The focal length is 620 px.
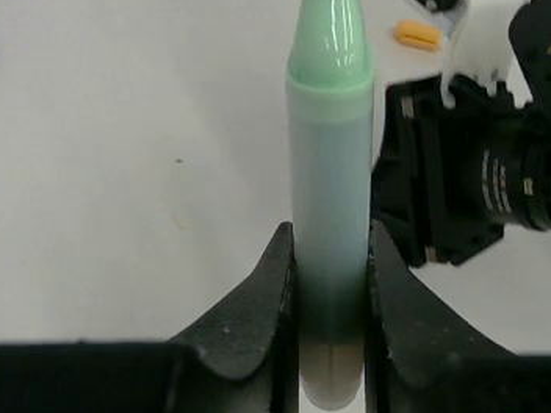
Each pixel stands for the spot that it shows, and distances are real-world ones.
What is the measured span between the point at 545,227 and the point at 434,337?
0.732ft

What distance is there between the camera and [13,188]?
1.224 feet

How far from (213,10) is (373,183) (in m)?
0.24

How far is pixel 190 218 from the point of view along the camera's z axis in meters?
0.40

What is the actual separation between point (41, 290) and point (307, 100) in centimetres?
29.2

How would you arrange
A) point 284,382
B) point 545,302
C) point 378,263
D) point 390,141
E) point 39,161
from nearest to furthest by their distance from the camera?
point 284,382 → point 378,263 → point 390,141 → point 39,161 → point 545,302

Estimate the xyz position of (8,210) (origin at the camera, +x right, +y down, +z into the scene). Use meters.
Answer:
(-0.151, 0.002, 0.365)

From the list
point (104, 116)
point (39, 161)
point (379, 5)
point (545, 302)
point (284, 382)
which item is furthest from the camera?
point (379, 5)

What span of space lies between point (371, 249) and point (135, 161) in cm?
30.4

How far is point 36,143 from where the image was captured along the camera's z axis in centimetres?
39.2

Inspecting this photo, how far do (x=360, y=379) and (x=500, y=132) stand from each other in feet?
0.64

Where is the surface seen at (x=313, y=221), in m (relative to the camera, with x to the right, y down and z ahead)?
(0.007, 0.002, 0.106)

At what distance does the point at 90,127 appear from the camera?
410 millimetres

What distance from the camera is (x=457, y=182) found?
303 millimetres

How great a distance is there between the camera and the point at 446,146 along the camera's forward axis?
11.66 inches

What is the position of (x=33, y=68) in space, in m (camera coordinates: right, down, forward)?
(-0.161, -0.093, 0.421)

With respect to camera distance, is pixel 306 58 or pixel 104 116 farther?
pixel 104 116

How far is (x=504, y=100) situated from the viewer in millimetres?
316

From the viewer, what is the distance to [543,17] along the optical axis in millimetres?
210

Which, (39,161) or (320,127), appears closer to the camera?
(320,127)

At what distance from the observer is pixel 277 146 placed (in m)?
0.45

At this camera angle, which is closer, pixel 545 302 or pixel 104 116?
pixel 104 116

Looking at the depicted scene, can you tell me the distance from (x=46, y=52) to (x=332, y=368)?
376mm
